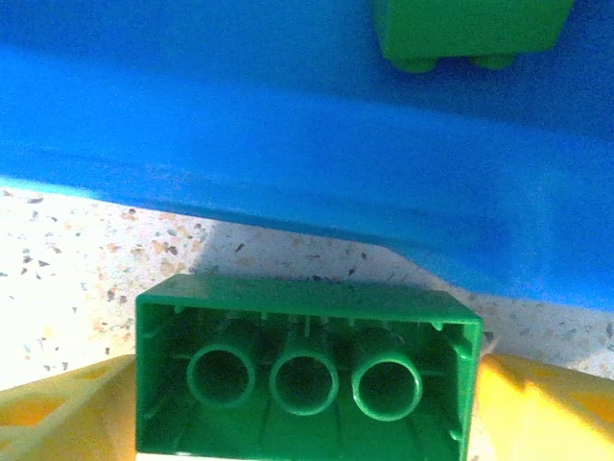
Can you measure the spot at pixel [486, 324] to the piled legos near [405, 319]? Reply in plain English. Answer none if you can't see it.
none
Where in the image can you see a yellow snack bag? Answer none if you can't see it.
none
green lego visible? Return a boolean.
true
